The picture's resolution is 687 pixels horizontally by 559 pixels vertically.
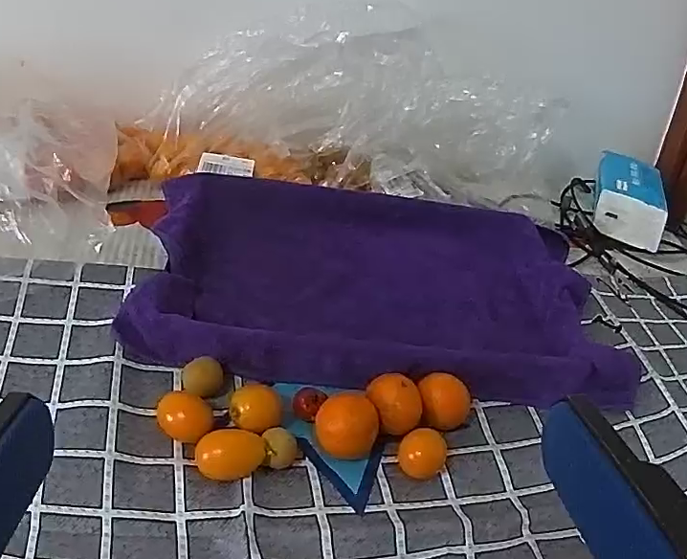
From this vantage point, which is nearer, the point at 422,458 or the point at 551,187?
the point at 422,458

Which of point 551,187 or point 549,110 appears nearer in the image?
point 549,110

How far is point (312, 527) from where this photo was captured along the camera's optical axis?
315 millimetres

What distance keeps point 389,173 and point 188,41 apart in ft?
0.85

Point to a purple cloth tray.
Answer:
[366, 279]

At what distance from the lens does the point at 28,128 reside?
47.2 centimetres

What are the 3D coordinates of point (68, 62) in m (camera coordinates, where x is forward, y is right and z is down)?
(0.566, -0.302, -0.236)

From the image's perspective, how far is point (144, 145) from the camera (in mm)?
572

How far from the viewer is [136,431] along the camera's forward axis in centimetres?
34.5

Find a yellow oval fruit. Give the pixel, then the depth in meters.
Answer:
(228, 454), 0.323 meters

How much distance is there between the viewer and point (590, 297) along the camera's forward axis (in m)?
0.53

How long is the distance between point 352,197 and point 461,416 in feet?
0.81

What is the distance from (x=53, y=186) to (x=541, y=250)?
0.45 m

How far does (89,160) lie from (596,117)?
626 mm

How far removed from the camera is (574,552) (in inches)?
12.68

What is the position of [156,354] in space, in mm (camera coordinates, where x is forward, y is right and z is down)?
(390, -128, 53)

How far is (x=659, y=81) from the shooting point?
0.70 metres

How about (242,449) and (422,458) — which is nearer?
(242,449)

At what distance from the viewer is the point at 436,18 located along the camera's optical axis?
2.007 ft
